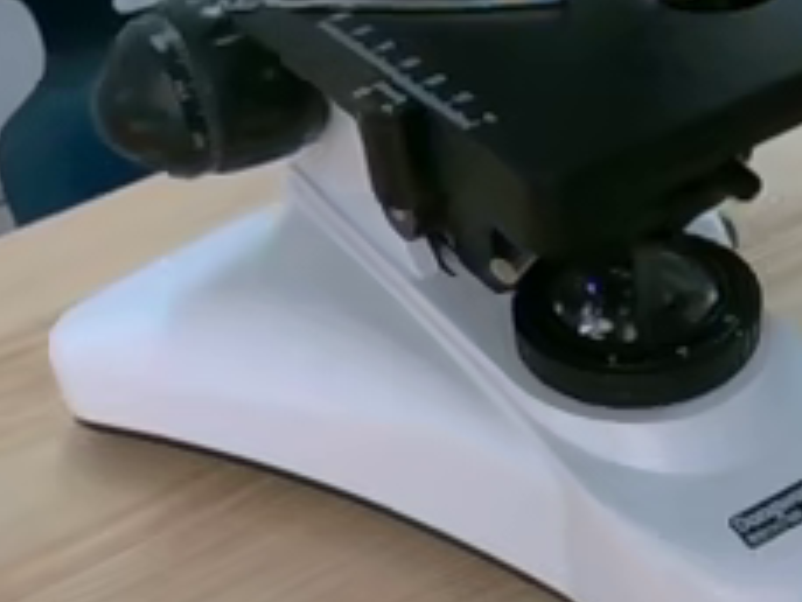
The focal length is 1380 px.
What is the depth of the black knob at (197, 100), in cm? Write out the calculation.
Real size ~ 5.1 cm
Endpoints: (130, 24), (255, 166)
Apparent size = sqrt((255 - 130)**2 + (166 - 24)**2) = 189 px
Depth = focal length * real size / apparent size = 1380 * 5.1 / 189 = 37.2 cm
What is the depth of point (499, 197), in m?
0.245
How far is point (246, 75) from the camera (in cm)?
37.7
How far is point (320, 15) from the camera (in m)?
0.291
